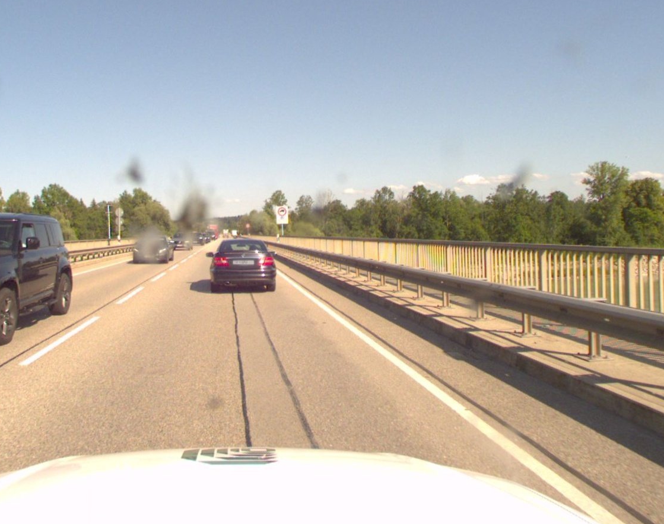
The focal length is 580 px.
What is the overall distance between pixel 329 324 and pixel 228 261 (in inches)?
189

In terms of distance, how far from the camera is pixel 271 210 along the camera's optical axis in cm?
5000

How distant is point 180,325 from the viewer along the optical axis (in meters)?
9.39

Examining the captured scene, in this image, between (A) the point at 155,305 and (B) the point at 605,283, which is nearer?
(B) the point at 605,283

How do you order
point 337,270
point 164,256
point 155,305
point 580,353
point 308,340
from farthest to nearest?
point 164,256, point 337,270, point 155,305, point 308,340, point 580,353

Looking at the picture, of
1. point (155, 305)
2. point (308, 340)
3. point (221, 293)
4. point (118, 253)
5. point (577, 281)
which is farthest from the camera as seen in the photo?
point (118, 253)

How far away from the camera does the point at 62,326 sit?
29.1 feet

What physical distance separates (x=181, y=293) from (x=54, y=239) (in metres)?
4.52

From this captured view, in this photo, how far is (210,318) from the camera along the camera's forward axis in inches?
397

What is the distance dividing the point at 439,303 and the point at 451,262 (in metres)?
2.62

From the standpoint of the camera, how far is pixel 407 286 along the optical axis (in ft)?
45.1

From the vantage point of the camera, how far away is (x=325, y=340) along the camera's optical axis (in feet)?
26.8

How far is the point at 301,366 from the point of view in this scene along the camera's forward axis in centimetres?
660

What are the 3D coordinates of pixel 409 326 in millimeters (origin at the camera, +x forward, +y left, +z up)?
(9480, -1081, -985)

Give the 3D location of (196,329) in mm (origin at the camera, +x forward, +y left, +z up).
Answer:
(8986, 2226, -1065)

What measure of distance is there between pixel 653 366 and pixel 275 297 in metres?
8.34

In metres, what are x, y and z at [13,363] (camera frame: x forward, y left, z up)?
(6.35, 3.83, -1.22)

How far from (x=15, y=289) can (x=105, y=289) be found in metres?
7.33

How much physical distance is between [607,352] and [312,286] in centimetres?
1010

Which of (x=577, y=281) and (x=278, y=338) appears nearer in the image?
(x=278, y=338)

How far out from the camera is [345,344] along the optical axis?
26.1 feet

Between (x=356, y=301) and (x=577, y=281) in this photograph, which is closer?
(x=577, y=281)

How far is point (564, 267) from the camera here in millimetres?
9162
